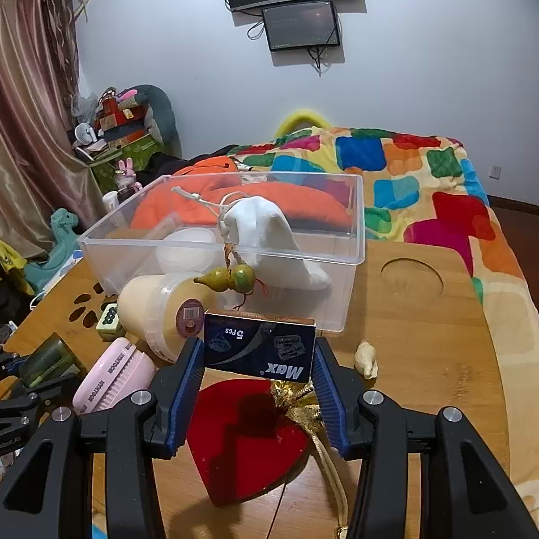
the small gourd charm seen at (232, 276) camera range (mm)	181
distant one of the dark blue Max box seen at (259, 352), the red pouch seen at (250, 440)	red pouch
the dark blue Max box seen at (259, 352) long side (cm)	4.7
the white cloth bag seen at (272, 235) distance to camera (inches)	6.9
